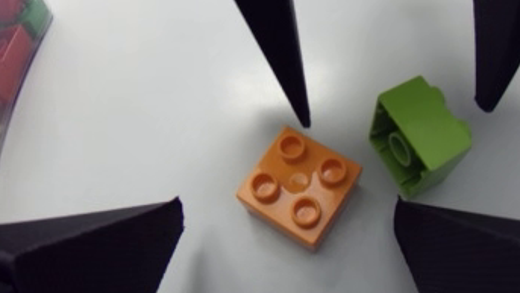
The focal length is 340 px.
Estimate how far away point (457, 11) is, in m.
0.17
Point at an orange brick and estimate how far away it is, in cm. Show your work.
Position in the image: (296, 189)
Edge pixels: (259, 160), (338, 209)
Size in the image = sqrt((338 - 259)**2 + (209 - 160)**2) = 93 px
Actual size ~ 3.1 cm
Depth = focal length * actual size / size in the image = 340 * 3.1 / 93 = 11.3 cm
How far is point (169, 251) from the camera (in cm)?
9.3
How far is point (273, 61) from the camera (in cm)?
10.3
